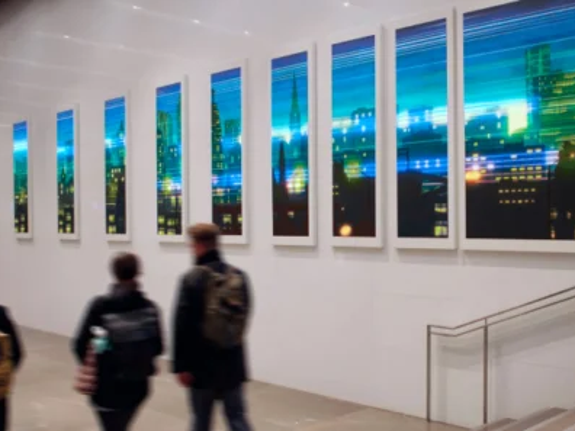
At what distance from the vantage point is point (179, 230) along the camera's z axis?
939cm

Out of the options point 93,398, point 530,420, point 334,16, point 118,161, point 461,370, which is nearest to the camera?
point 93,398

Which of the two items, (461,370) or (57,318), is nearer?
(461,370)

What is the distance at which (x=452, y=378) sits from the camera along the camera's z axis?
20.7ft

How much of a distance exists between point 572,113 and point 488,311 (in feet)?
5.93

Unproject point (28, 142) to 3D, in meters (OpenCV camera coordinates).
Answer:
(-4.57, -1.29, 13.29)

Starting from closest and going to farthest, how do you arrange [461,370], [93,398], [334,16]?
1. [93,398]
2. [461,370]
3. [334,16]

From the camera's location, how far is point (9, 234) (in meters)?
14.2

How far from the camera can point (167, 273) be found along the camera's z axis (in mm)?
9671

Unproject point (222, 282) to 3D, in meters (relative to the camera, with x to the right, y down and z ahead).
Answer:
(-0.37, 0.38, 4.17)

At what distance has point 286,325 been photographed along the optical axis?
314 inches

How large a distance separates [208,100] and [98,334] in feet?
18.1

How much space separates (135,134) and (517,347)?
6.48 m

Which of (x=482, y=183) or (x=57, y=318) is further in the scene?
(x=57, y=318)

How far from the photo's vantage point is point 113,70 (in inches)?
425

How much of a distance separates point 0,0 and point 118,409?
12.3 meters

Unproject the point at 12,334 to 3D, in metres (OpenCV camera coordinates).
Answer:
(-1.42, 0.62, 3.89)

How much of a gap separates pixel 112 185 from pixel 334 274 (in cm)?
468

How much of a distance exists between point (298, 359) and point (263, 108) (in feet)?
9.32

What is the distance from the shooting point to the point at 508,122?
5.78 metres

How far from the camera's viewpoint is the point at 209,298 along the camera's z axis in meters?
4.15

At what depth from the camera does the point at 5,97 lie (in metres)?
14.1

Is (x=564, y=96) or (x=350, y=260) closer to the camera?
(x=564, y=96)
